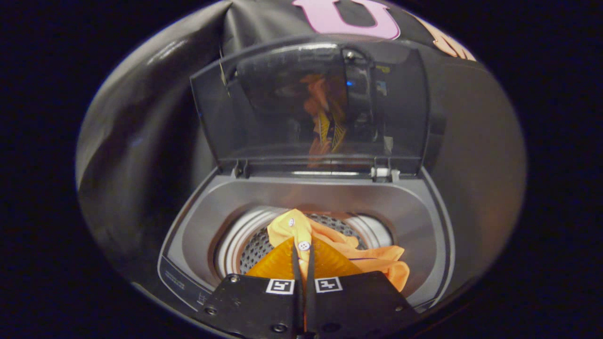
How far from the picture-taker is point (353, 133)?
199 mm

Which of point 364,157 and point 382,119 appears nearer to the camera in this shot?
point 382,119

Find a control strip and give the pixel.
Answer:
[181, 281]

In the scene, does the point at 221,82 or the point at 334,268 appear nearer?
the point at 334,268

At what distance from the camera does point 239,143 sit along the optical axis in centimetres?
24.0

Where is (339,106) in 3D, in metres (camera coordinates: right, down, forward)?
(0.043, -0.101, 0.174)

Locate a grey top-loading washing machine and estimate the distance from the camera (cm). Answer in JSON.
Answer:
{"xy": [424, 212], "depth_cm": 14.0}

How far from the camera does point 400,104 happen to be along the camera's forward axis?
0.153 meters

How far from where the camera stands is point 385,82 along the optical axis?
137 mm

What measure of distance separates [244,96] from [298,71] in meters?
0.088

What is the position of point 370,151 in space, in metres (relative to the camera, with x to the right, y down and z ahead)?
(0.097, -0.042, 0.212)

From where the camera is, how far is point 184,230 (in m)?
0.161

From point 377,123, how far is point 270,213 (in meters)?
0.222

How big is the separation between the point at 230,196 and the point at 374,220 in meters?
0.237

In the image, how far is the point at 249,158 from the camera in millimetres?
257

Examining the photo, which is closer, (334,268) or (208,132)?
(334,268)

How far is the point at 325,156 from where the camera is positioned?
23.4cm

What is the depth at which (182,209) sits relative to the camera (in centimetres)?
18.2
